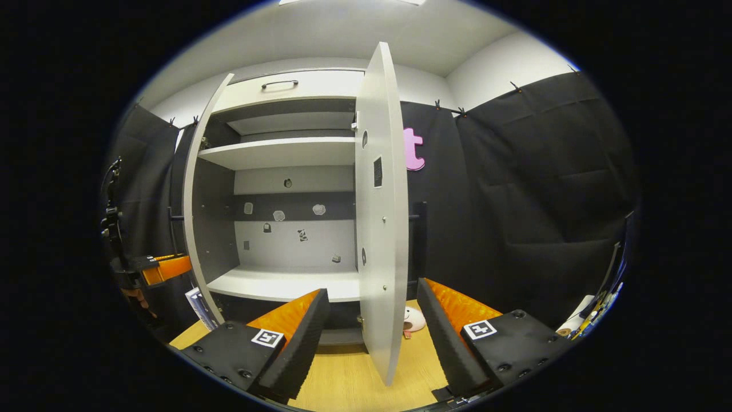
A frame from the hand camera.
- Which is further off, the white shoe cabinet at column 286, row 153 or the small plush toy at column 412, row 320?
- The small plush toy.
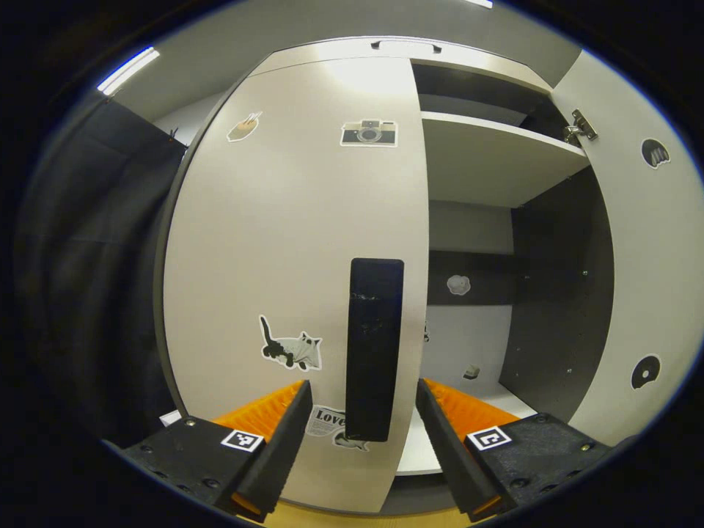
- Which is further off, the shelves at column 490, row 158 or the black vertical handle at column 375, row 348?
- The shelves.
